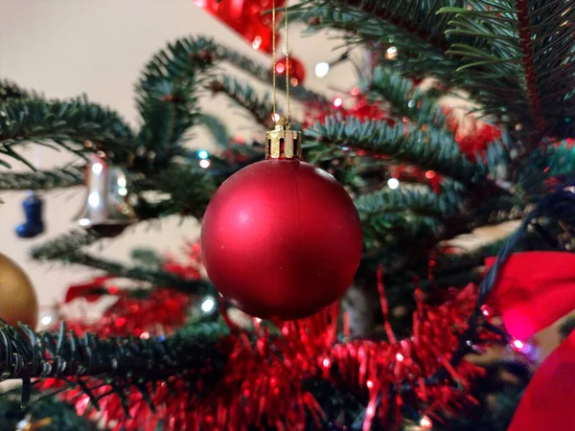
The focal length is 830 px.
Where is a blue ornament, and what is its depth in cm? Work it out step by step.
Location: (32, 216)
Edges: (28, 237), (35, 193)
Span in pixels = sqrt((35 - 28)^2 + (237 - 193)^2) = 45 px
Actual span: about 3.0 cm
Depth = focal length * actual span / span in pixels = 830 * 3.0 / 45 = 55.3 cm
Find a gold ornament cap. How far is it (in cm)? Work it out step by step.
Location: (283, 142)
Edges: (280, 119), (286, 158)
Span in pixels = sqrt((286 - 280)^2 + (158 - 119)^2) = 39 px
Actual span: about 1.7 cm
Depth = focal length * actual span / span in pixels = 830 * 1.7 / 39 = 36.2 cm
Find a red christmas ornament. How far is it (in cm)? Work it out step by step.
Location: (282, 235)
Edges: (280, 317), (282, 127)
Span in pixels = sqrt((282 - 280)^2 + (317 - 127)^2) = 190 px
Actual span: about 7.5 cm
Depth = focal length * actual span / span in pixels = 830 * 7.5 / 190 = 32.8 cm
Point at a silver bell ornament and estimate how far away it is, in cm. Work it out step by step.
Location: (106, 199)
Edges: (102, 158), (110, 236)
Span in pixels = sqrt((110 - 102)^2 + (236 - 158)^2) = 78 px
Actual span: about 4.2 cm
Depth = focal length * actual span / span in pixels = 830 * 4.2 / 78 = 44.7 cm
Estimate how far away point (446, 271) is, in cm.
47.9
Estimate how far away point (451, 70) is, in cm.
37.2
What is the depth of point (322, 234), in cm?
32.4
